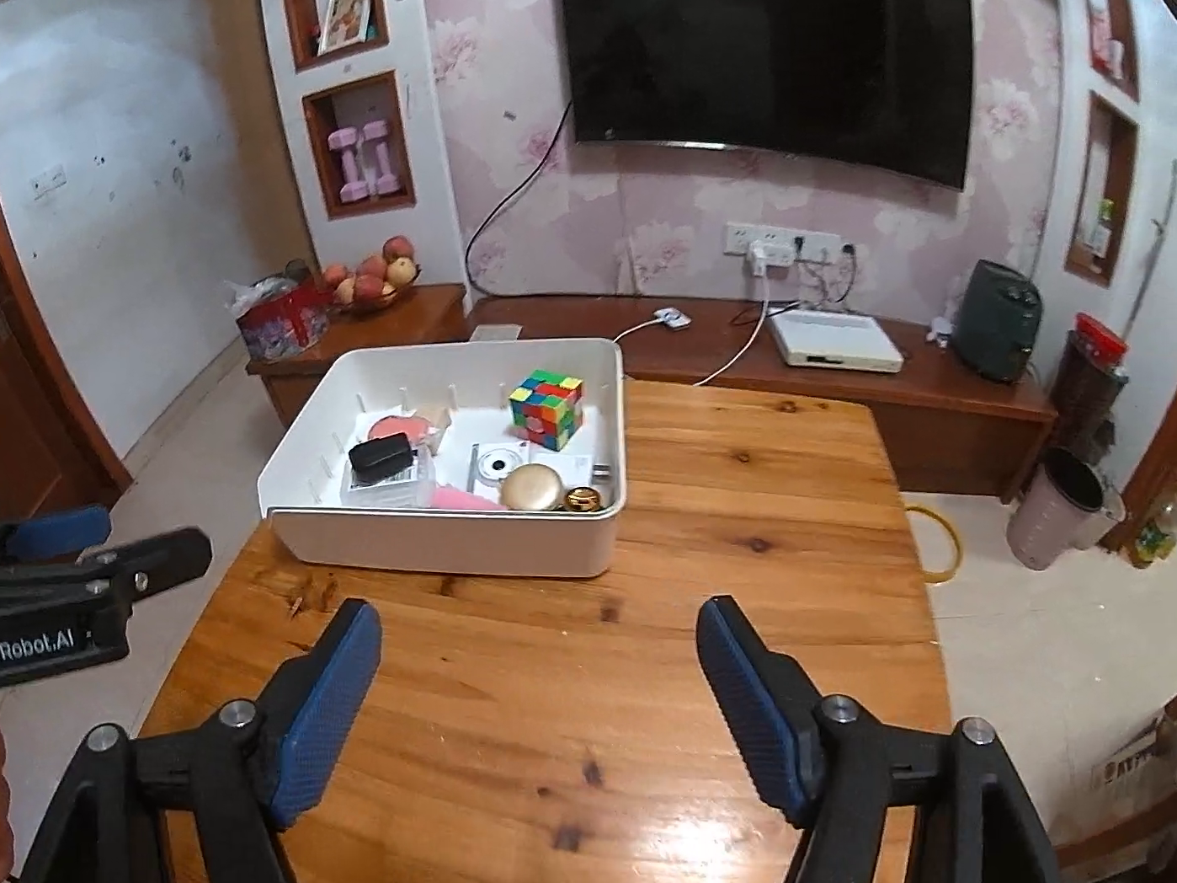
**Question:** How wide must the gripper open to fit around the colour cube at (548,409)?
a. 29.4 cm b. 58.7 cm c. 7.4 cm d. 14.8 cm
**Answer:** c

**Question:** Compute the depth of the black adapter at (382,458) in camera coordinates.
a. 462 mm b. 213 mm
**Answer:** a

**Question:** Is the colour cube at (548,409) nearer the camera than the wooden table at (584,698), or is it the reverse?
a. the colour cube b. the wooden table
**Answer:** b

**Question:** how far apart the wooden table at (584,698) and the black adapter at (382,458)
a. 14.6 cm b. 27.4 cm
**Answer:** b

